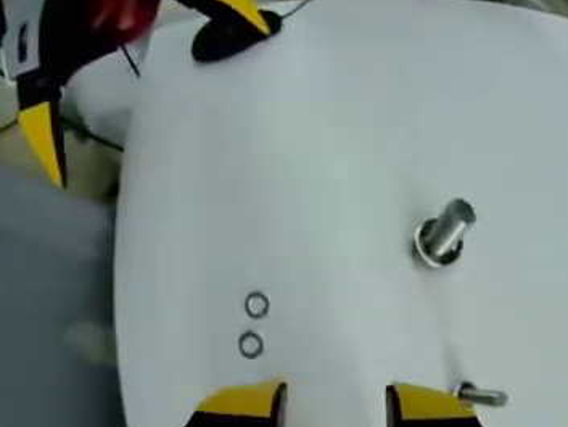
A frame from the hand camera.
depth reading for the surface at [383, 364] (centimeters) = 20.2
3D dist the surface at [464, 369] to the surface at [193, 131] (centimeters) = 29.8
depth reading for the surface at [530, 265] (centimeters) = 21.7
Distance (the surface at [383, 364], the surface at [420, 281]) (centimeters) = 6.5
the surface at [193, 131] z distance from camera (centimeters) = 30.6
